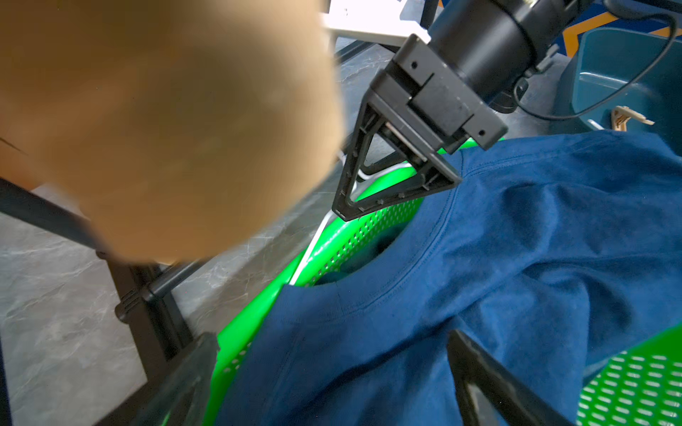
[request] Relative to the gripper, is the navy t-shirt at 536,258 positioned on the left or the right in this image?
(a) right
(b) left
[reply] (a) right
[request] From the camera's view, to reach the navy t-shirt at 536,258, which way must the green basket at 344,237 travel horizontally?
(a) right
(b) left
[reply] (a) right
